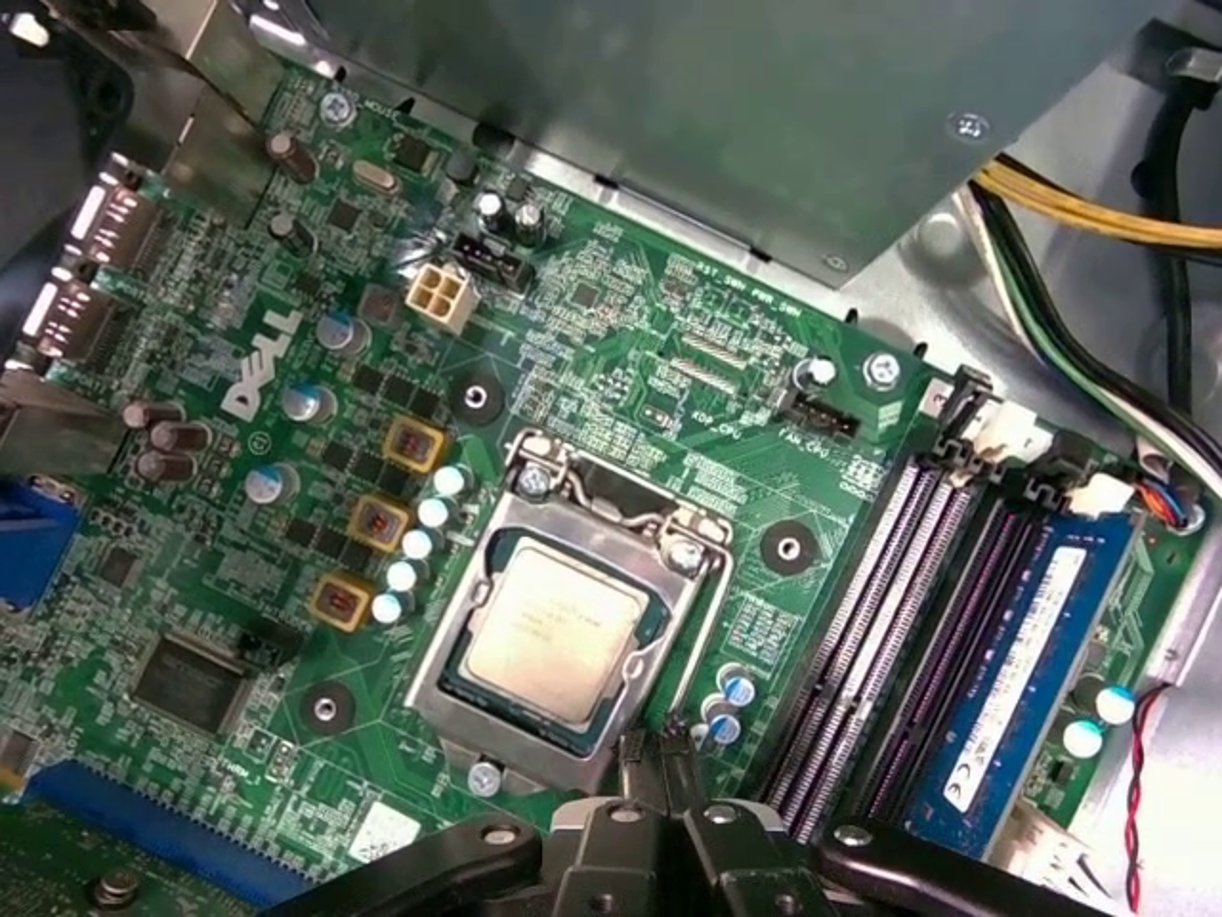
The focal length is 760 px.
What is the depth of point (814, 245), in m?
0.156
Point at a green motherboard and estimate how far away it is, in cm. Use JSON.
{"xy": [652, 358], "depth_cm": 16.4}
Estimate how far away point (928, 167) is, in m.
0.111
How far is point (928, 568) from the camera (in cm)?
15.5
